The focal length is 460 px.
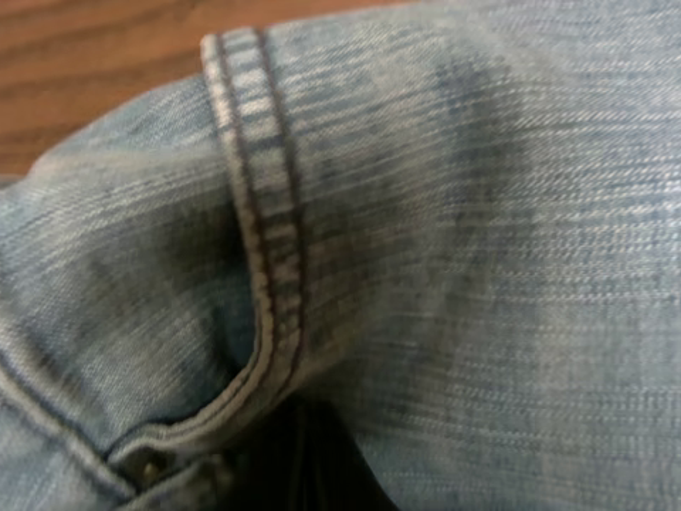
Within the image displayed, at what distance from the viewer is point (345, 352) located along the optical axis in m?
0.100

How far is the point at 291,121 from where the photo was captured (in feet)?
0.305

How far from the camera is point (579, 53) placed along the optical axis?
102 millimetres

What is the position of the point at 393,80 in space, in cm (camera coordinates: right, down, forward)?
(1.1, -3.6, 9.6)

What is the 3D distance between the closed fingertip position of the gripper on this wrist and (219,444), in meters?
0.019

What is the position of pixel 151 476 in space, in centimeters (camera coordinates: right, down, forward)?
(-4.1, 4.7, 9.6)

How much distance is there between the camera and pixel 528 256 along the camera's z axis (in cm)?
10.0

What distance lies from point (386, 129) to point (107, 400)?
81 mm

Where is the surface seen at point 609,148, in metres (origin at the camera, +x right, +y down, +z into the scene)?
(0.056, -0.023, 0.100)

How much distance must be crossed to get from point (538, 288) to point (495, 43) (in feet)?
0.173

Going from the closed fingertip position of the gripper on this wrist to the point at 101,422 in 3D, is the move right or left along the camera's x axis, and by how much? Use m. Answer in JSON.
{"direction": "left", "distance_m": 0.043}

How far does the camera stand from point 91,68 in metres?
0.110

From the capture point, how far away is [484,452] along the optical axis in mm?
98

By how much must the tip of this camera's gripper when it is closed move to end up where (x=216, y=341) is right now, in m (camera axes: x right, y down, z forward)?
(-0.019, -0.016, 0.002)

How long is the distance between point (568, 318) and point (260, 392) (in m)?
0.065

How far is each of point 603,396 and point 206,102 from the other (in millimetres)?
102

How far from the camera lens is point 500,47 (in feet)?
0.327

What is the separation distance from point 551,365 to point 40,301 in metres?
0.106

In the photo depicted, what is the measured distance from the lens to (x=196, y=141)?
9.4 cm

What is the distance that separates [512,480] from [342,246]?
0.061m

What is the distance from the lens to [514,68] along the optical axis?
3.90 inches
